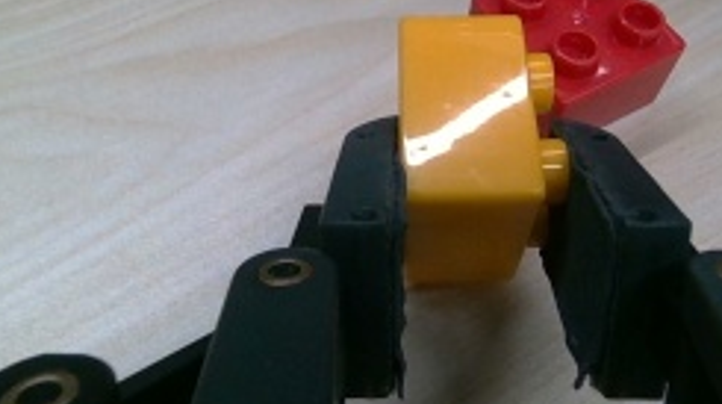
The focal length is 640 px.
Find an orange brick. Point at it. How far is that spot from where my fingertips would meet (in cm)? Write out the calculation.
Where the fingertips would meet: pixel (475, 184), depth: about 11.4 cm
Orange brick: pixel (467, 143), depth: about 8.4 cm
Forward = object depth - fingertip depth = 8.4 - 11.4 = -3.0 cm
Right of the fingertips: about -0.4 cm
Down from the fingertips: about -0.7 cm
Straight-line distance = sqrt(forward^2 + right^2 + down^2) = sqrt((-3.0)^2 + (-0.4)^2 + (-0.7)^2) = 3.1 cm
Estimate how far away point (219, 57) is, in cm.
14.5
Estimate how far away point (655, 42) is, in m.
0.102
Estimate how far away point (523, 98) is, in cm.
8.7
